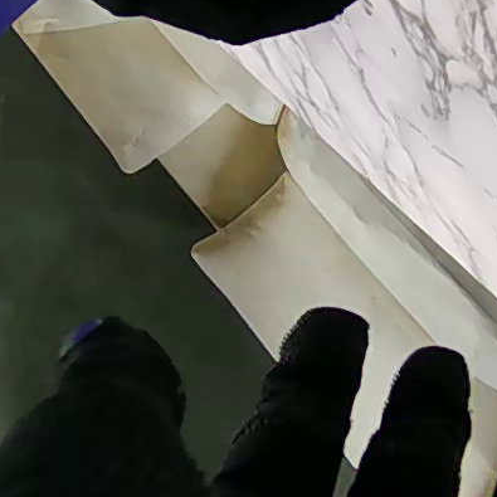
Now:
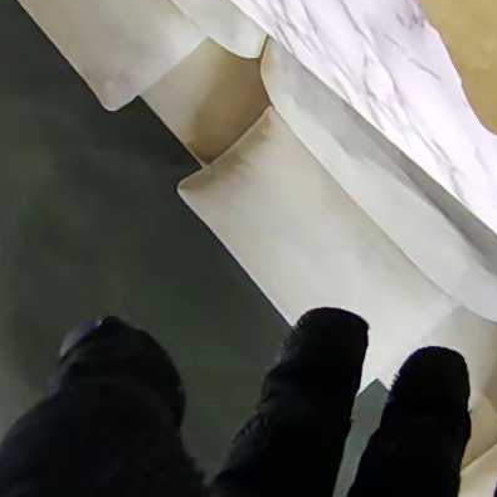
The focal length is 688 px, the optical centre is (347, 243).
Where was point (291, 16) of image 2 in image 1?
[312, 95]
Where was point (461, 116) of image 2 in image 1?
[481, 203]
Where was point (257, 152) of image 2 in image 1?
[271, 217]
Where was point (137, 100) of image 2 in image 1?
[155, 163]
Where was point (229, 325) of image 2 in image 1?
[239, 392]
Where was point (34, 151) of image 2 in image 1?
[51, 212]
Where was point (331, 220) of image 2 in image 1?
[344, 287]
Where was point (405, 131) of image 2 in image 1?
[424, 210]
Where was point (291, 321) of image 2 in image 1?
hidden
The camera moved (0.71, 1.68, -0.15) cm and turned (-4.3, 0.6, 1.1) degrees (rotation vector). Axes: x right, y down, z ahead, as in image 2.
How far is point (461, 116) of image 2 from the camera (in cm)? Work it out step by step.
Same point in image 1: (481, 203)
Lens distortion: small
Corrected for the turn = (481, 203) rotated by (4.3, -0.6, -1.1) degrees = (473, 148)
Shift in y = 148 - 116 = 32 px
Pixels from centre = 148 - 243 = -95 px
Depth = (focal length * move down - pixels from centre * move ahead) / shift = (688 * 1.68 - (-95) * (-0.15)) / 32 = (1155.84 - 14.25) / 32 = 1141.59 / 32 = 35.7 cm
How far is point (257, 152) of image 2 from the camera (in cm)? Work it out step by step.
Same point in image 1: (271, 217)
Lens distortion: small
Corrected for the turn = (271, 217) rotated by (4.3, -0.6, -1.1) degrees = (262, 167)
Shift in y = 167 - 152 = 15 px
Pixels from centre = 167 - 243 = -76 px
Depth = (focal length * move down - pixels from centre * move ahead) / shift = (688 * 1.68 - (-76) * (-0.15)) / 15 = (1155.84 - 11.4) / 15 = 1144.44 / 15 = 76.3 cm
